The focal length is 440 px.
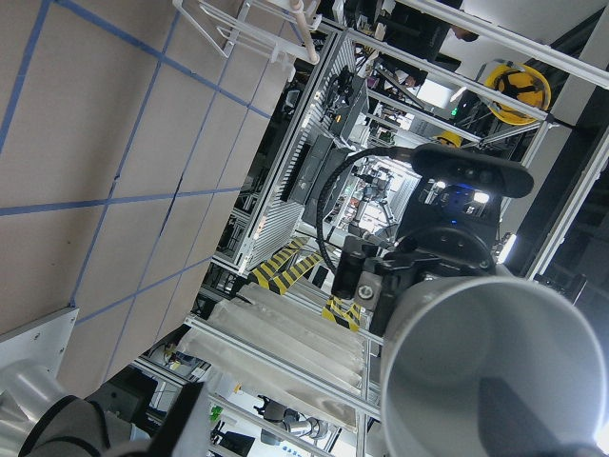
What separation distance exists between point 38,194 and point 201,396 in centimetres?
52.3

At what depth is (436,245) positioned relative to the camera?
0.997 feet

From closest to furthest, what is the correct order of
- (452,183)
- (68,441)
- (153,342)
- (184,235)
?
1. (452,183)
2. (68,441)
3. (184,235)
4. (153,342)

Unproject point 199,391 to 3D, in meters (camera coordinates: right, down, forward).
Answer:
(-0.033, 0.050, 0.136)

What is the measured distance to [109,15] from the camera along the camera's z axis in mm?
528

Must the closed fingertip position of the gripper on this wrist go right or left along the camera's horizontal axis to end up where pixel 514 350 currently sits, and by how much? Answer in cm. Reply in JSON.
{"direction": "right", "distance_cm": 9.3}

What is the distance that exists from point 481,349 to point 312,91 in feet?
5.635

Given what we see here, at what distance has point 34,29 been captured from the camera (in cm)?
43.9

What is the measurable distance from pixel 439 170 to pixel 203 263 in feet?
3.743

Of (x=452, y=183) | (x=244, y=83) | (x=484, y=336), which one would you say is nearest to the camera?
(x=484, y=336)

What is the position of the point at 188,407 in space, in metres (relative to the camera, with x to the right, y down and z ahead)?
(-0.034, 0.051, 0.127)

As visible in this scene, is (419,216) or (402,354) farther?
(419,216)

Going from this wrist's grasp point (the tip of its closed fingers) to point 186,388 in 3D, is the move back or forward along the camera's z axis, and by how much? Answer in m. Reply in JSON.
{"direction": "back", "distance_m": 0.022}

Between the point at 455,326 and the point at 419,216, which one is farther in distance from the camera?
the point at 419,216

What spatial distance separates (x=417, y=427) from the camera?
0.728 ft

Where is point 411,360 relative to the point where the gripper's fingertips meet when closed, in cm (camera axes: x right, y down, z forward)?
(4.9, 1.9, 9.9)

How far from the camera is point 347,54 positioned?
2.043m

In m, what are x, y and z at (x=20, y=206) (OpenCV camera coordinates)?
(-0.345, -0.029, 0.529)

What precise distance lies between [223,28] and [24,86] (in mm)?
437

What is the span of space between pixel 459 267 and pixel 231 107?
0.846 m

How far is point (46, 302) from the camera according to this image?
0.667 m

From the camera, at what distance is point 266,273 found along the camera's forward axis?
217.6 centimetres

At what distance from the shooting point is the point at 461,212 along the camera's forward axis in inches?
12.40

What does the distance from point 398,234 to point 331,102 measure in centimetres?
190.0

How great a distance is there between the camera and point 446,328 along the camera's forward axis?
25.8 centimetres

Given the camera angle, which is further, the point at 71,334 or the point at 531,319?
the point at 71,334

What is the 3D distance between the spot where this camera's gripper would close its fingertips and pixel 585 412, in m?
0.111
